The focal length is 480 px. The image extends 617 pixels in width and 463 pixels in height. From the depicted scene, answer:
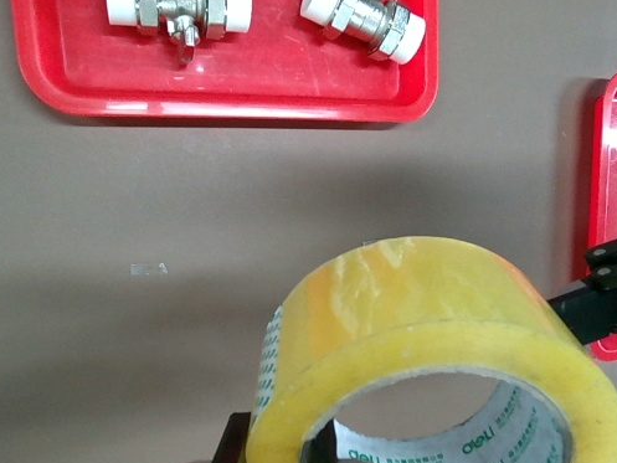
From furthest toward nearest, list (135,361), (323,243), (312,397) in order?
1. (323,243)
2. (135,361)
3. (312,397)

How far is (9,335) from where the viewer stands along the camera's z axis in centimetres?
36.3

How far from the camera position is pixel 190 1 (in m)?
0.35

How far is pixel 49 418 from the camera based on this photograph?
14.82 inches

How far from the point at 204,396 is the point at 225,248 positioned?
13.3cm

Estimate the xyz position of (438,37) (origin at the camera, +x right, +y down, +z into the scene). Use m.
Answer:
(0.127, -0.189, 0.478)

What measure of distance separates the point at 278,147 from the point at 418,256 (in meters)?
0.30

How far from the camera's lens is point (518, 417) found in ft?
0.56

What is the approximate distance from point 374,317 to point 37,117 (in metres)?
0.34

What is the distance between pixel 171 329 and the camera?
16.00 inches

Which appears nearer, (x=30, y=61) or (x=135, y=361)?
(x=30, y=61)

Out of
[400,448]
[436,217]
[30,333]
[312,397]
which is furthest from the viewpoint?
[436,217]

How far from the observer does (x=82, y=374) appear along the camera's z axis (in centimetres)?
38.3

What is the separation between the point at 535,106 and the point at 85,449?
1.822 feet

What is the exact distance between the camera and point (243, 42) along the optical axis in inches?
16.14

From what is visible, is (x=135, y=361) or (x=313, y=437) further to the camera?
(x=135, y=361)

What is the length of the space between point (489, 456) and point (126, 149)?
33.4 cm

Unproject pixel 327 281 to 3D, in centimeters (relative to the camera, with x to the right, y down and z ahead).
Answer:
(0.6, 1.6, 15.8)

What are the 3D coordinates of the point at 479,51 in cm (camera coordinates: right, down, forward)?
(17.4, -18.3, 49.7)

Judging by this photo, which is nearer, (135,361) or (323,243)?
(135,361)

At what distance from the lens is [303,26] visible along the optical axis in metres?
0.43

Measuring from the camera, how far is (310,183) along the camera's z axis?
442 millimetres

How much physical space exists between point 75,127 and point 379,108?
0.25 m
